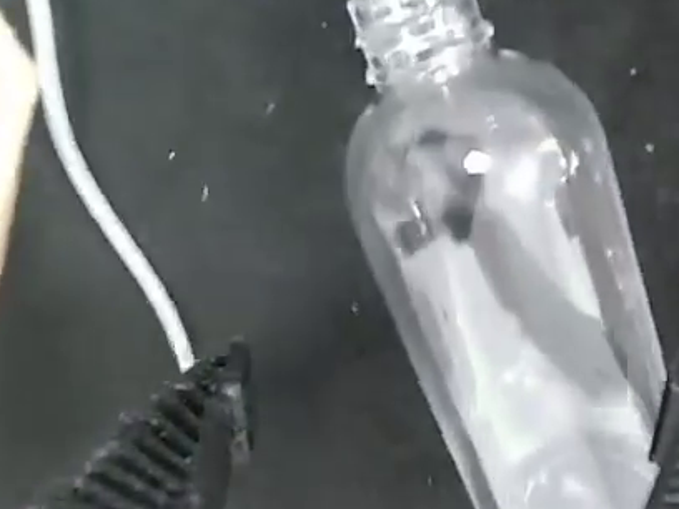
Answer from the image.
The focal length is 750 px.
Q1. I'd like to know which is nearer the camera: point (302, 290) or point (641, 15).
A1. Point (641, 15)

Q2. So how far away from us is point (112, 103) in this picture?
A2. Approximately 145 mm

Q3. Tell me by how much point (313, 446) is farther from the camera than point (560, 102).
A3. Approximately 45 mm

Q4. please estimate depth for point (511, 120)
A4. Approximately 135 mm

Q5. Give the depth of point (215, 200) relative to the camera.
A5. Approximately 154 mm

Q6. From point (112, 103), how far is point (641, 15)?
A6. Approximately 99 mm

